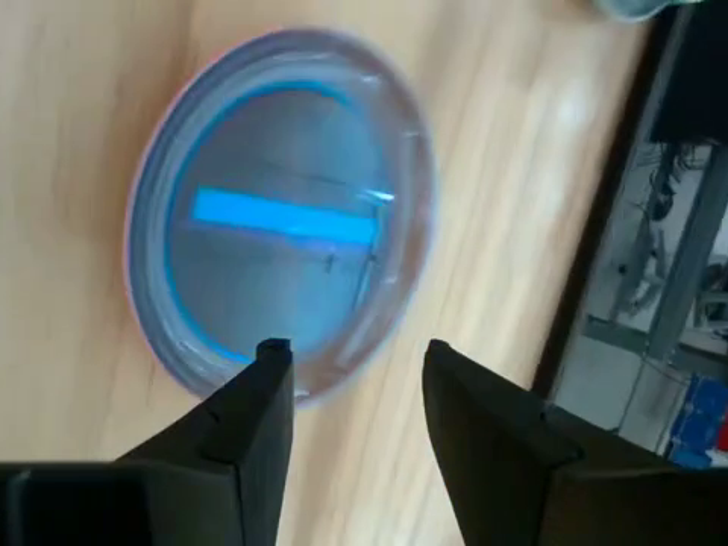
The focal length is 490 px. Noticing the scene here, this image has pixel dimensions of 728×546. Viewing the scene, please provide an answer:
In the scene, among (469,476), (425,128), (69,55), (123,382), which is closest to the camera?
(469,476)

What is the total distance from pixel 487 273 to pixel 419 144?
127 millimetres

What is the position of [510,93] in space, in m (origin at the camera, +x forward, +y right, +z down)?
(0.305, 0.087, -0.108)

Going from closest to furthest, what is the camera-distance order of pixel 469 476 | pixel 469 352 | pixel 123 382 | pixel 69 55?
1. pixel 469 476
2. pixel 69 55
3. pixel 123 382
4. pixel 469 352

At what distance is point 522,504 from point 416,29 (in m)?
0.218

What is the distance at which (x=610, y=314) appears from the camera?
0.453 m

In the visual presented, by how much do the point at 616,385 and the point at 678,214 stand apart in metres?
0.157

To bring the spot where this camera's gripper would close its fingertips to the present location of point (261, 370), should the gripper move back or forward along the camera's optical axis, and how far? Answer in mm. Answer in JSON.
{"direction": "back", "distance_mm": 22}

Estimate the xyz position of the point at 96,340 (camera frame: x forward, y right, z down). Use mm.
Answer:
(159, -91, 23)

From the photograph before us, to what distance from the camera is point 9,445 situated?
0.483ft

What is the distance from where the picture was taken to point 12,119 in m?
0.125

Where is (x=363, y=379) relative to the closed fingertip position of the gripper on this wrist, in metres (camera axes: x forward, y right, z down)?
(0.170, -0.001, 0.041)

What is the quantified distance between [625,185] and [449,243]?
0.233 metres

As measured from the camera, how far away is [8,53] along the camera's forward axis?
121mm

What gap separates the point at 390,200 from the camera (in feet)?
0.821

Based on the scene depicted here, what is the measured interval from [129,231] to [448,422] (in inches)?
4.68

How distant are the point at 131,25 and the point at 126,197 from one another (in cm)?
5.2

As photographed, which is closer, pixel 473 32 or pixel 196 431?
pixel 196 431

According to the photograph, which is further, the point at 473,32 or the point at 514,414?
the point at 473,32

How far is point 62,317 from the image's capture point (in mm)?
149

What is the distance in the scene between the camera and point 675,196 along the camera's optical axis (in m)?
0.436

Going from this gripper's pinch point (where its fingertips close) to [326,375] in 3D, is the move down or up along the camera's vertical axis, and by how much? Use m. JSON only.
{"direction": "down", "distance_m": 0.034}

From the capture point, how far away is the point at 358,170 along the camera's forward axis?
22.7 centimetres

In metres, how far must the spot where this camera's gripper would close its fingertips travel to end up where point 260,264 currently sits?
0.102

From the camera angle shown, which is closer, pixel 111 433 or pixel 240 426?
pixel 240 426

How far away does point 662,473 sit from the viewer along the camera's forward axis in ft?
0.153

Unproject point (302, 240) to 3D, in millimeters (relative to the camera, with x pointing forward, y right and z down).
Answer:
(213, -27, -14)
